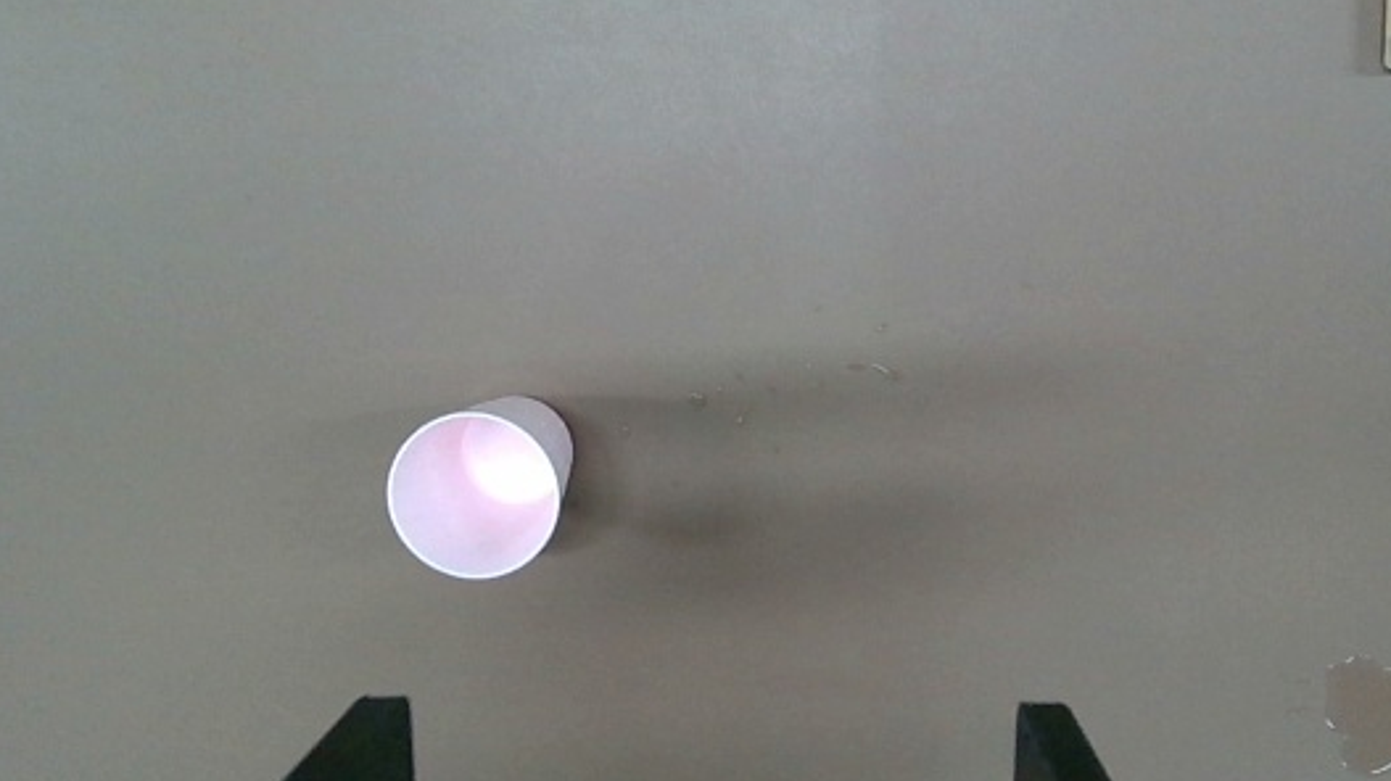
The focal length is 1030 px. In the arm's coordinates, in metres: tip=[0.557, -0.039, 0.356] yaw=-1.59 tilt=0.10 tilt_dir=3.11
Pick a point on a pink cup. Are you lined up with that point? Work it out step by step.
Pink cup: at (479, 492)
Spot straight below the gripper: (764, 326)
Error right in the image ≈ -0.149 m
Error up in the image ≈ -0.082 m
Image right, in the arm's axes = (cos(yaw), sin(yaw)) = (cos(-1.59), sin(-1.59)) = (-0.019, -1.000)
Image up, in the arm's axes = (-sin(yaw), cos(yaw)) = (1.000, -0.019)
Move = error right · image right + error up · image up = -0.149 · (-0.019, -1.000) + (-0.082) · (1.000, -0.019) = (-0.079, 0.151) m
New position = tip + move = (0.557, -0.039) + (-0.079, 0.151) = (0.478, 0.112) m
Length of the move = √((-0.079)² + 0.151²) = 0.170 m
Lined up (within 0.02 m)? 0.170 ≥ 0.02, so no
